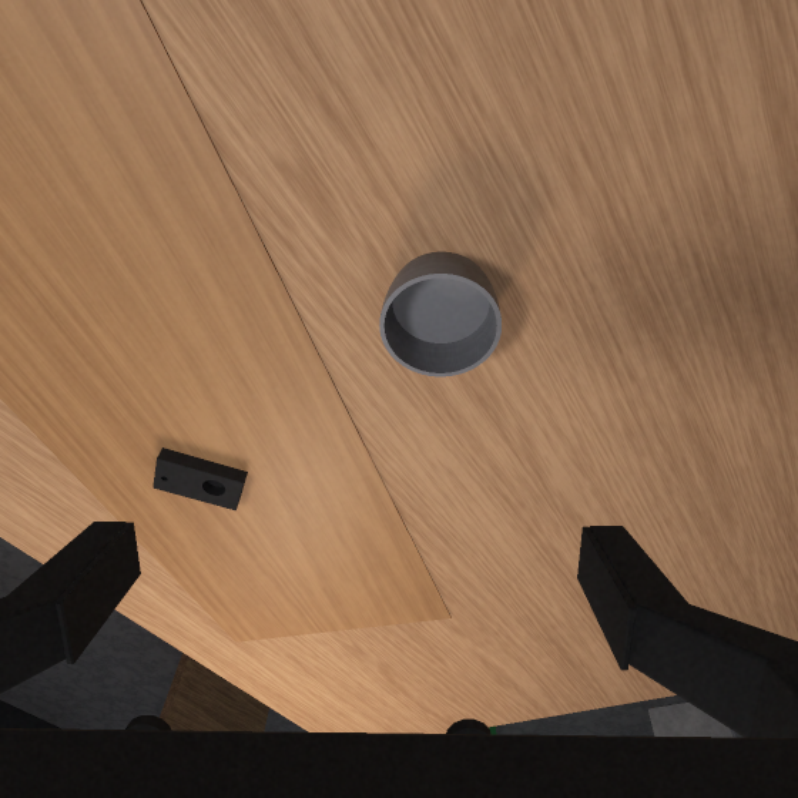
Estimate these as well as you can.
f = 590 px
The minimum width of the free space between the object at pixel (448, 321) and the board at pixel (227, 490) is 7.3 in.
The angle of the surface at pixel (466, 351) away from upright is 6°.
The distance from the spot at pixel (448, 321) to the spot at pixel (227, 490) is 9.1 in.
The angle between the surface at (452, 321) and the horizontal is 0°.
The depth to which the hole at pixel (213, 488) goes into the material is 0.4 in.
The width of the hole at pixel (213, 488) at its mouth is 0.7 in.
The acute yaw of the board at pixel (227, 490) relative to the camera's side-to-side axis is 20°.
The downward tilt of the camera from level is 50°.
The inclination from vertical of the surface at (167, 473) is 89°.
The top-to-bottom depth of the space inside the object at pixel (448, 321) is 1.1 in.
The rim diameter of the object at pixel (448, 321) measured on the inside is 2.5 in.
